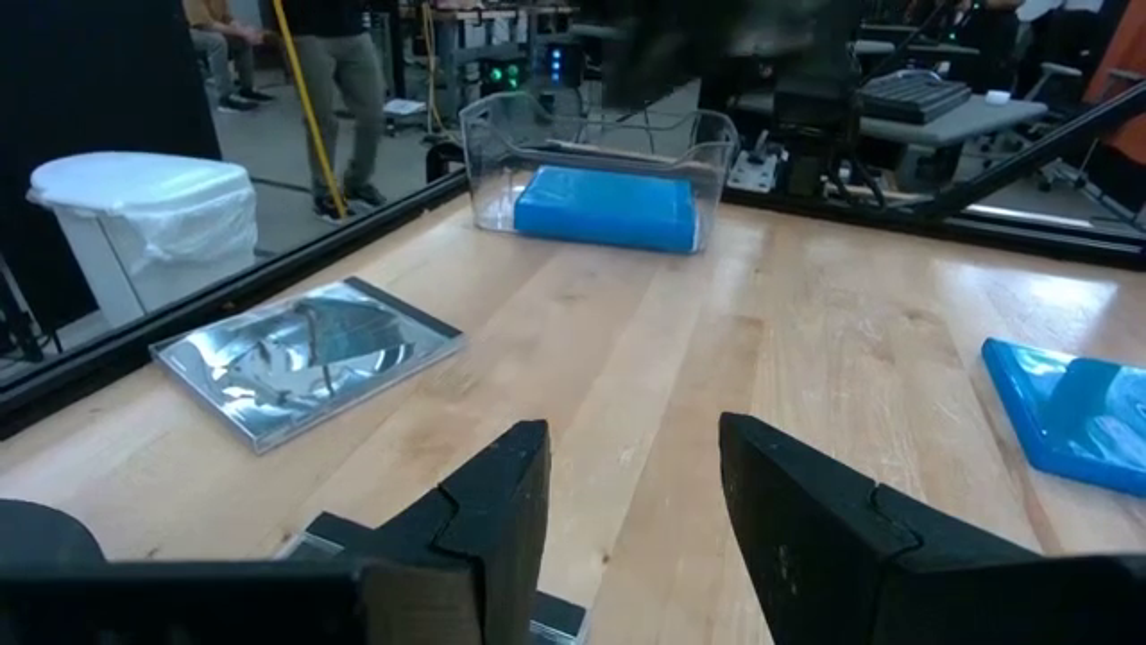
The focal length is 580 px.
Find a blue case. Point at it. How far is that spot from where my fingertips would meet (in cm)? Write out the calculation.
Where the fingertips would meet: pixel (631, 430), depth ≈ 11.0 cm
Blue case: pixel (598, 206), depth ≈ 54.1 cm
Ahead = object depth − fingertip depth = 54.1 − 11.0 = 43.1 cm
Right of the fingertips ≈ 1.0 cm
Down from the fingertips ≈ -13.3 cm
Straight-line distance = √(ahead² + right² + down²) = √(43.1² + 1.0² + (-13.3)²) = 45.1 cm
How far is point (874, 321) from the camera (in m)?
0.46
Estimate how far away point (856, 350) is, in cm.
41.5
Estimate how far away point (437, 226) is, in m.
0.57
